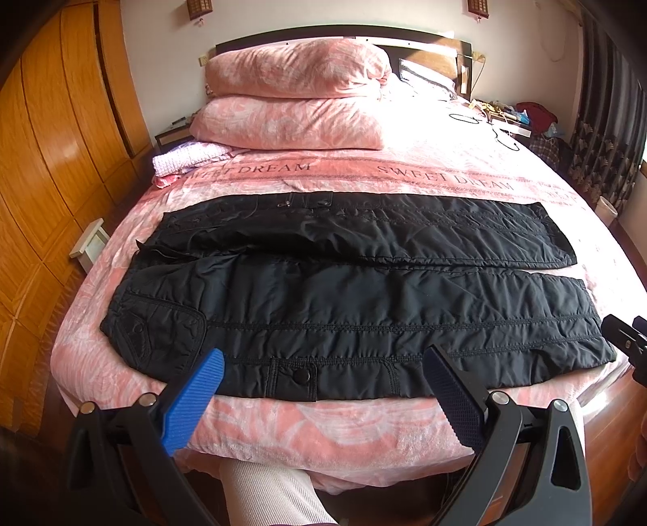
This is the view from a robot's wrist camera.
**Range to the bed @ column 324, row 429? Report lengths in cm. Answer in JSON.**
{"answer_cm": 23.0}

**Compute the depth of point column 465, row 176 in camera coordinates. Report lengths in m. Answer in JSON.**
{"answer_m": 0.567}

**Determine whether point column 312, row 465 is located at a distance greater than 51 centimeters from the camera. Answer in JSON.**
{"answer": false}

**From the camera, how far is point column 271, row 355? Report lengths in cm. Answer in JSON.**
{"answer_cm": 28.1}

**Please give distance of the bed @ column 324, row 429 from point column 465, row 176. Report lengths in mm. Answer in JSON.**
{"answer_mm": 682}

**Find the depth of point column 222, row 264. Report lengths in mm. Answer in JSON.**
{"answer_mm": 374}

